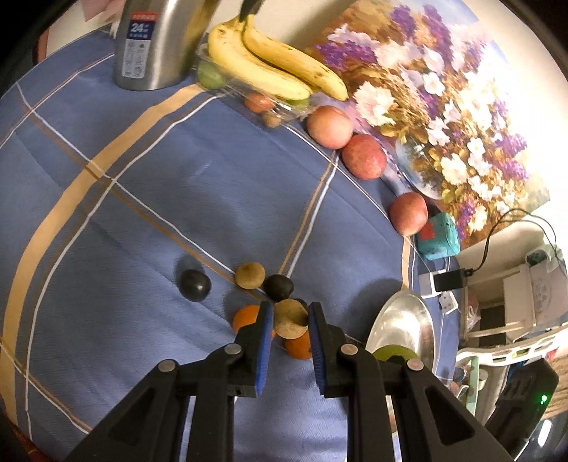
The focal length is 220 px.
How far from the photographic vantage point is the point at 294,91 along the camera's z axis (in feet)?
0.736

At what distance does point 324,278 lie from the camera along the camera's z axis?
24.5 centimetres

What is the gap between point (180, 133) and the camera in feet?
0.638

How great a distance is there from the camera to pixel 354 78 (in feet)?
0.844

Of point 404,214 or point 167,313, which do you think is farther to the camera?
point 404,214

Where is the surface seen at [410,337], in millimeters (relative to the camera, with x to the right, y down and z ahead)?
(216, 153, 316)

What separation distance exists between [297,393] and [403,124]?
0.423 m

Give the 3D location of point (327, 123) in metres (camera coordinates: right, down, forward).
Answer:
(0.058, -0.182, 0.272)

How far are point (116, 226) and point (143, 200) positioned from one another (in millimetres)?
34

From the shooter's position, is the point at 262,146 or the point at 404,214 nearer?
the point at 262,146

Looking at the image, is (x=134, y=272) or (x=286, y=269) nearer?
(x=134, y=272)

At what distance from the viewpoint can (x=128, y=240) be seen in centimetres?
14.8

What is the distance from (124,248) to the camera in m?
0.145

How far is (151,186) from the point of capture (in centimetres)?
16.8

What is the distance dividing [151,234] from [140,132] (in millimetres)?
120

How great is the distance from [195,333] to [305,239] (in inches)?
5.99

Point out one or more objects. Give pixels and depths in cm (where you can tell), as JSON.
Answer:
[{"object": "small brown kiwi", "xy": [290, 319], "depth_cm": 11.8}, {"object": "steel flask", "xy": [156, 42]}]

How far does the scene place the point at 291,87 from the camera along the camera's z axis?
0.720 feet
